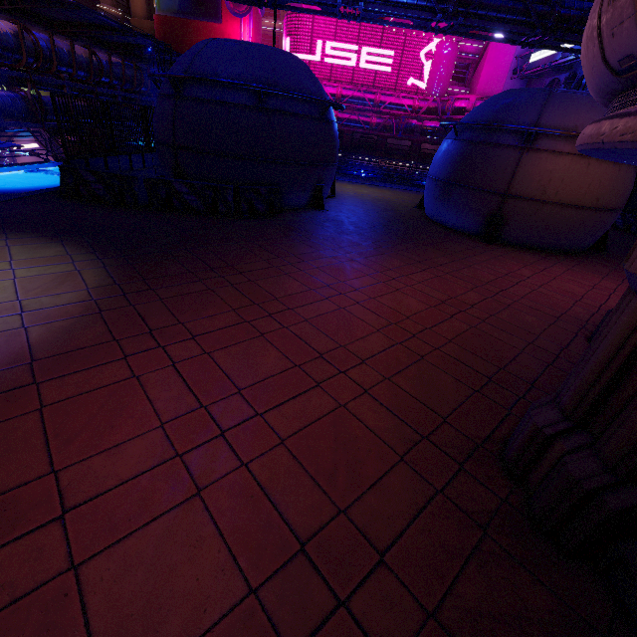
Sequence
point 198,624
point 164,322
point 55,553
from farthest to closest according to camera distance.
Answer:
1. point 164,322
2. point 55,553
3. point 198,624

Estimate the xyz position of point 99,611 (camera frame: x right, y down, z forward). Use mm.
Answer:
(-1397, 1866, 2027)

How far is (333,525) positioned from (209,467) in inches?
48.3

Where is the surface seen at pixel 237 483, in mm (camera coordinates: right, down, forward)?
(-728, 1478, 2857)

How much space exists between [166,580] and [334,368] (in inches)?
110

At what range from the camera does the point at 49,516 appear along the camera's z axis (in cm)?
245

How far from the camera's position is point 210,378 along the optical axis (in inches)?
155

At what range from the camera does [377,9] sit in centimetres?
1600

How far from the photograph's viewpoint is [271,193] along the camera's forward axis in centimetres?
1127

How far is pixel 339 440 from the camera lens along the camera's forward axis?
11.1 ft

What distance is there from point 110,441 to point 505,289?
852 cm

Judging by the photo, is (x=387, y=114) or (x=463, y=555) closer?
(x=463, y=555)

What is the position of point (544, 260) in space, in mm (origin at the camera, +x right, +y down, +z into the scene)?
(7748, -1992, 10898)

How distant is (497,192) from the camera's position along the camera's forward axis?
1151 cm

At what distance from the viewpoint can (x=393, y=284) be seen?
7340 millimetres

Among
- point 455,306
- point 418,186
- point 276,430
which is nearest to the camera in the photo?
point 276,430

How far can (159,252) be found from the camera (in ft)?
23.6

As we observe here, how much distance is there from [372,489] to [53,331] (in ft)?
15.0

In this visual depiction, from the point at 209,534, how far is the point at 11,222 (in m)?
9.20

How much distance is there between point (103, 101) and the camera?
1131 cm

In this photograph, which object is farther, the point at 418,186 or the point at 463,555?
the point at 418,186

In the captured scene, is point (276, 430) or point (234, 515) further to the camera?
point (276, 430)

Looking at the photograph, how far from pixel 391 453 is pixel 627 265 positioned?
2557 millimetres
